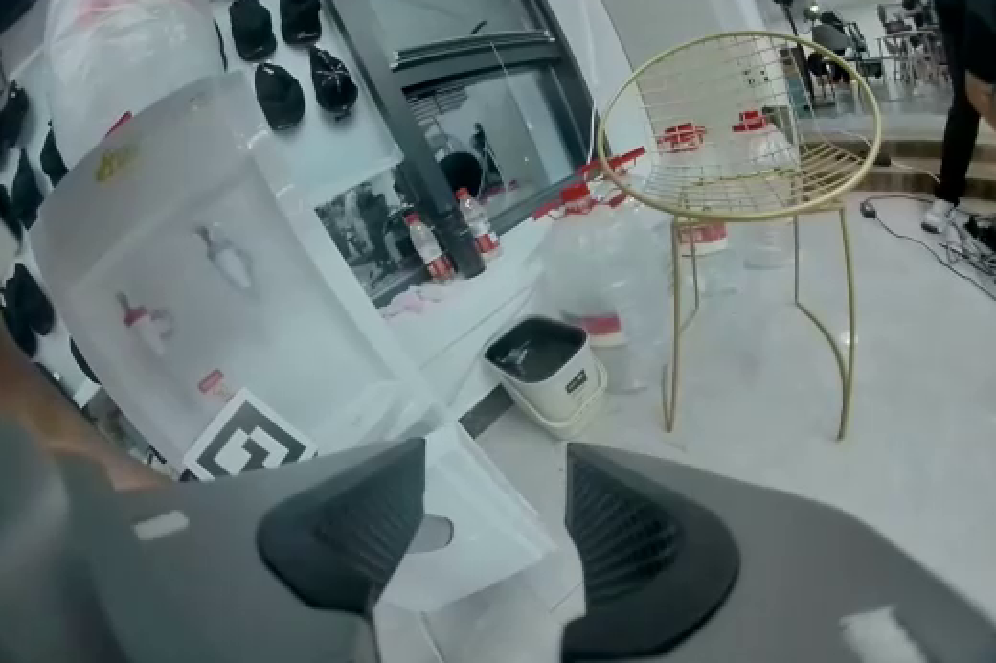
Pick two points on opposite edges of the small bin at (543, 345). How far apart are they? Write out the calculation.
True size ≈ 30.7 cm
Edge pixels: (512, 328), (594, 411)
Apparent size = √((594 - 512)² + (411 - 328)²) = 117 px
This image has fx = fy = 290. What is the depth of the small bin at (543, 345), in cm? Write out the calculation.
Depth = focal length × true size / apparent size = 290 × 30.7 / 117 = 76.1 cm
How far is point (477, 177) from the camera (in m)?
1.129
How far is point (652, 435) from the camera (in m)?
0.565
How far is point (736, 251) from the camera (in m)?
0.759
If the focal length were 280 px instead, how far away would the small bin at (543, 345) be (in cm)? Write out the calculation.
Depth = focal length × true size / apparent size = 280 × 30.7 / 117 = 73.5 cm
